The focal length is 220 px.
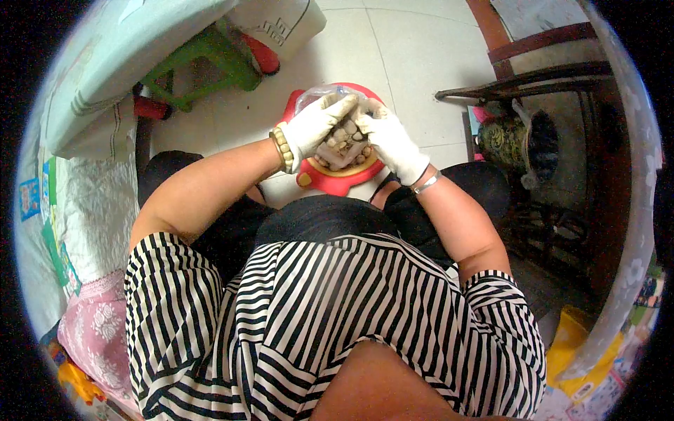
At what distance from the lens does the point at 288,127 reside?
0.940 ft

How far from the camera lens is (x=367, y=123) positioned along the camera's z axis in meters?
0.305

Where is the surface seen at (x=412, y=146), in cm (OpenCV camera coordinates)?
(10.5, -10.8, 30.5)

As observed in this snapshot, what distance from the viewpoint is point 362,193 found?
70.4 cm

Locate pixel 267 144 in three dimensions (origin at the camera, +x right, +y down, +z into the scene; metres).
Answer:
(-0.104, -0.099, 0.269)

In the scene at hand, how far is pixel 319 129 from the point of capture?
28.5cm

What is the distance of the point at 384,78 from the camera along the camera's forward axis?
0.622m

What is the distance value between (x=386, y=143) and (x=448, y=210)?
13.9cm

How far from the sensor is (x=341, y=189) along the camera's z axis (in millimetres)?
605

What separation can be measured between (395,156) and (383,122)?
5.7 cm

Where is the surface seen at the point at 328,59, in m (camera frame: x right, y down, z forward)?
(-0.049, -0.527, 0.575)

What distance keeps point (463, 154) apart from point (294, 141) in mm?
715

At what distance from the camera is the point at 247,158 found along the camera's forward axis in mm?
251

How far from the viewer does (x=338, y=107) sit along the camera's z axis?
0.278 m

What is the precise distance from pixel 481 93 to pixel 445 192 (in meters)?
0.556

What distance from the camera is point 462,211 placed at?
0.979 ft
